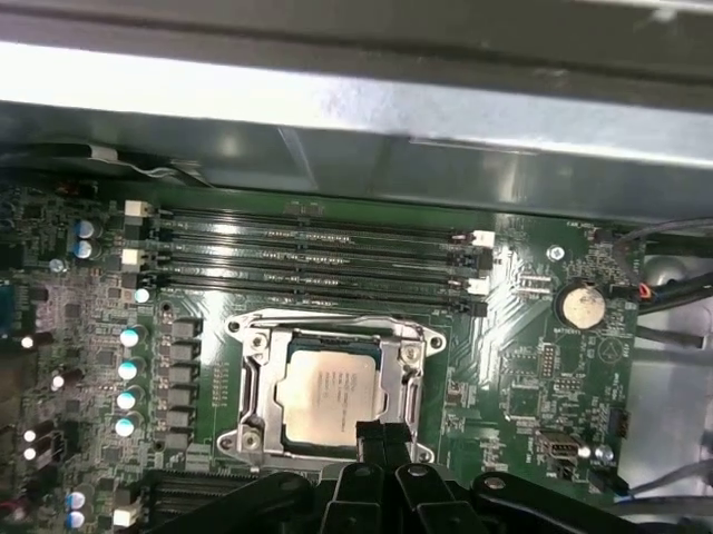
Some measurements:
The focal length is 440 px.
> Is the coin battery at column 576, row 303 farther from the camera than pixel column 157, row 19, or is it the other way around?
the coin battery at column 576, row 303
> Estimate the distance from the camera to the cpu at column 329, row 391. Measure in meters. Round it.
0.20m
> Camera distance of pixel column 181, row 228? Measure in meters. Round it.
0.20m
